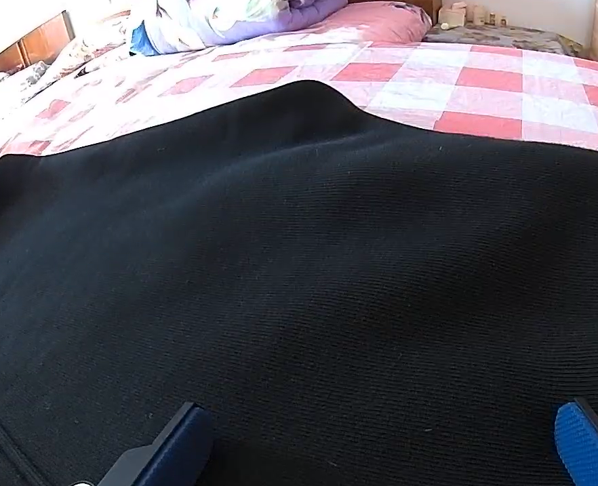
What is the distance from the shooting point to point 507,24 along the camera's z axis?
136.2 centimetres

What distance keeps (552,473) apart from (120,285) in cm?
18.2

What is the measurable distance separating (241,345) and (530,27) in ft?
5.772

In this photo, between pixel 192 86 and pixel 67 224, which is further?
pixel 192 86

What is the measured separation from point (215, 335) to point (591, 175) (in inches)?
6.47

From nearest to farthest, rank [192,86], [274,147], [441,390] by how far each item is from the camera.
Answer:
[441,390], [274,147], [192,86]

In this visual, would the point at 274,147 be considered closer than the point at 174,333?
No

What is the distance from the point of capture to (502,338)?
11.4 cm

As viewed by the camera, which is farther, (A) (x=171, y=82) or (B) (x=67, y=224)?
(A) (x=171, y=82)

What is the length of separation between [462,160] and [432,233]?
0.146ft

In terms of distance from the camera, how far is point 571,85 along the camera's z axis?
0.294m

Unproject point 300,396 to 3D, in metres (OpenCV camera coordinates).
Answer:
(-0.001, 0.045, 0.119)

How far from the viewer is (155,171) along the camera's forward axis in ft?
0.809

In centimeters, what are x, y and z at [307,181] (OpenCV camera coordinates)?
(0.3, -2.7, 18.6)

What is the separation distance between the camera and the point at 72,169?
29.2 cm

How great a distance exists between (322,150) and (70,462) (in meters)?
0.176

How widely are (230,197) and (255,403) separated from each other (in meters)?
0.105

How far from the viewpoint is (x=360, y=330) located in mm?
128

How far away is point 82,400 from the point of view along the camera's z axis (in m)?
0.141

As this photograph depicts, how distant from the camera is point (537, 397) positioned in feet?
0.319

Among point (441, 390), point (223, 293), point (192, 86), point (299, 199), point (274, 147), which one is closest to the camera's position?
point (441, 390)

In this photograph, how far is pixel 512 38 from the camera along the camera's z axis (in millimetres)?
1191

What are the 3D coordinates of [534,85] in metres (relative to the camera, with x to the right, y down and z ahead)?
(0.192, -0.142, 0.299)
